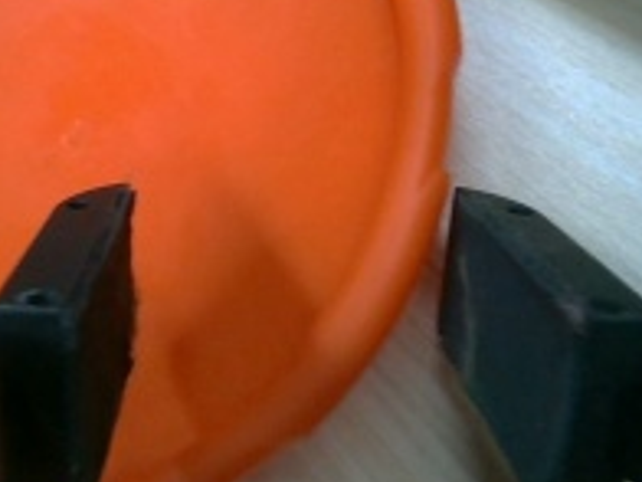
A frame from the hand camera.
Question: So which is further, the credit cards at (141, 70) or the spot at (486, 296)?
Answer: I'd need a view that shows the credit cards, and this one doesn't.

Question: What depth does the camera see the spot at (63, 336) at, in centimetres?
Answer: roughly 6.6 cm

Question: is there a plate here
Return a boolean.
Answer: true

